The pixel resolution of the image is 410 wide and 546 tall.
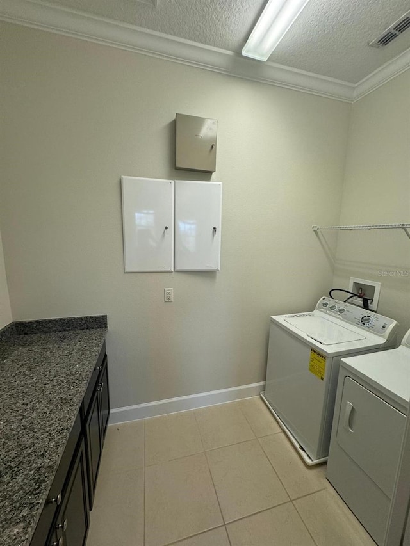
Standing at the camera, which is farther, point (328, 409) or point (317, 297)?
point (317, 297)

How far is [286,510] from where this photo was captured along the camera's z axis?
125cm

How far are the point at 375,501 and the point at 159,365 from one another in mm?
1483

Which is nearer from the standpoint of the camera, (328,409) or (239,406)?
(328,409)

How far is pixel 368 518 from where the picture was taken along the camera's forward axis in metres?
1.13

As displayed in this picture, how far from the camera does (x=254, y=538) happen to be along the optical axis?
1.13 meters

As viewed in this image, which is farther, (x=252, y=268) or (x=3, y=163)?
(x=252, y=268)

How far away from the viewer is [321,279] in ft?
7.00

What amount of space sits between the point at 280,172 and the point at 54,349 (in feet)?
6.91

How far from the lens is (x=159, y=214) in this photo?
160 cm

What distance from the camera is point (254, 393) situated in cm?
213

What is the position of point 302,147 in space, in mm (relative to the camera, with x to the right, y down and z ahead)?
(843, -1084, 1873)

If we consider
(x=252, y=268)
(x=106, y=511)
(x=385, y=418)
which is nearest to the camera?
(x=385, y=418)

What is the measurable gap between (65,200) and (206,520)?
6.86 feet

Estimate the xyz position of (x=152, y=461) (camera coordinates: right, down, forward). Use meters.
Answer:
(-0.37, 1.31, 1.50)

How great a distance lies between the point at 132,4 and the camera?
1.23 m

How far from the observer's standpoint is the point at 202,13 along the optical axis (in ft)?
4.19

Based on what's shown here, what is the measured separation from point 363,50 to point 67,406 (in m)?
2.75

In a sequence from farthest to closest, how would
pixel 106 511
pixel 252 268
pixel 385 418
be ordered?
pixel 252 268
pixel 106 511
pixel 385 418

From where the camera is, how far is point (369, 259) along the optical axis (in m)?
1.84

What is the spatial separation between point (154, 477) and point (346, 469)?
3.84 ft

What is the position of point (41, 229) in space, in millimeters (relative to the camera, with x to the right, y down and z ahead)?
(-1077, -288, 1434)

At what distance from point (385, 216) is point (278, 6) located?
1.55 m
